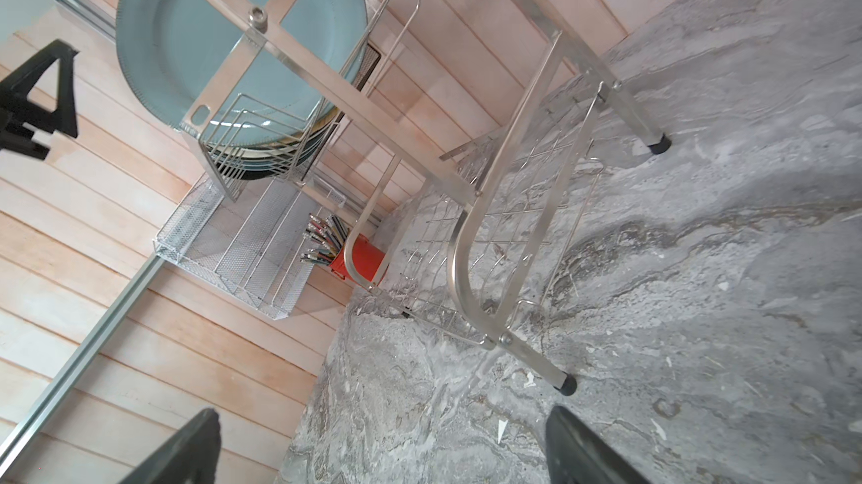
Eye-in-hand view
<question>Does the TCP fall short of the steel dish rack at (462, 292) after 20 cm along its heading?</question>
<answer>Nope.</answer>
<question>What left-right shift would put the TCP in line with the steel dish rack at (462, 292)?</question>
<answer>Right 6.0 cm.</answer>
<question>Would the hand remain short of the grey-blue plate at (177, 38) following a 10 cm forward move along its axis?</question>
<answer>Yep.</answer>
<question>image from the wrist: is it up or down to get on the grey-blue plate at (177, 38)</question>
<answer>Up.</answer>
<question>Does the grey-blue plate at (177, 38) lie on the left-hand or right-hand side of the gripper?</question>
<answer>Left.</answer>
